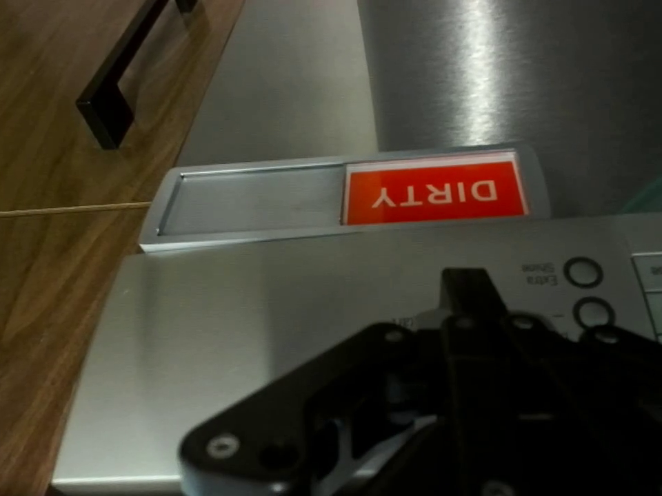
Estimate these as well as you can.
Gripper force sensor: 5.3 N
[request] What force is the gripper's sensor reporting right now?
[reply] The gripper force sensor reads 5.3 N.
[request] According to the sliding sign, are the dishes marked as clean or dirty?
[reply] Dirty
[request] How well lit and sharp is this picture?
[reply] The picture is rather dim and slightly soft, with a bright reflection on the metal near the top.
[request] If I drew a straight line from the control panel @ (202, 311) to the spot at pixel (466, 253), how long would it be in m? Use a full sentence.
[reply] The distance from the control panel @ (202, 311) to the spot at pixel (466, 253) is 0.104 m.
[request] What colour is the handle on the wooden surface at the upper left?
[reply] Black
